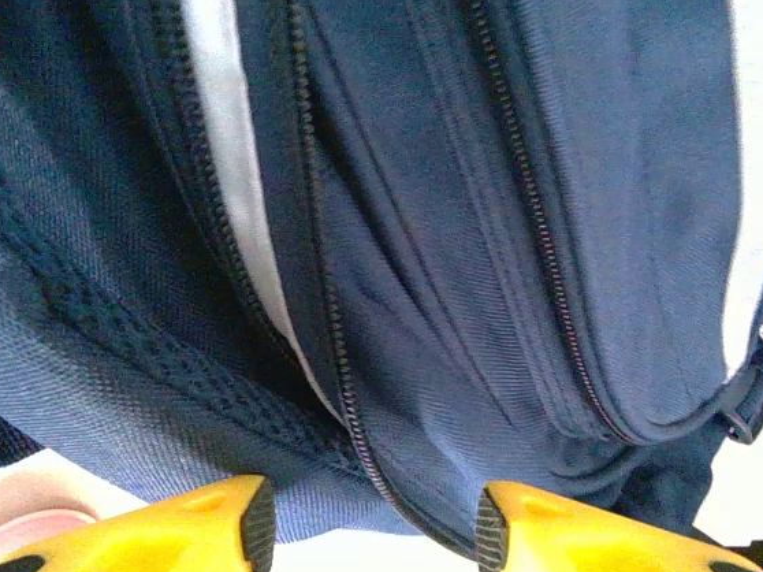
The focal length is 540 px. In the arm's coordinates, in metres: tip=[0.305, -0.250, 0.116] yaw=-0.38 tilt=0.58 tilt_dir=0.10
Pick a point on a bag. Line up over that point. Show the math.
Bag: pixel (384, 245)
Going straight down, the gripper lands at: (336, 468)
Gap right in the image ≈ 0.013 m
Gap up in the image ≈ 0.044 m
Image right, in the arm's axes = (cos(yaw), sin(yaw)) = (cos(-0.38), sin(-0.38)) = (0.929, -0.371)
Image up, in the arm's axes = (-sin(yaw), cos(yaw)) = (0.371, 0.929)
Move = gap right × image right + gap up × image up = 0.013 × (0.929, -0.371) + 0.044 × (0.371, 0.929) = (0.028, 0.036) m
Goal = tip + move = (0.305, -0.250) + (0.028, 0.036) = (0.333, -0.214) m
Distance to move = √(0.028² + 0.036²) = 0.046 m
Lined up already (within 0.02 m)? 0.046 ≥ 0.02, so no
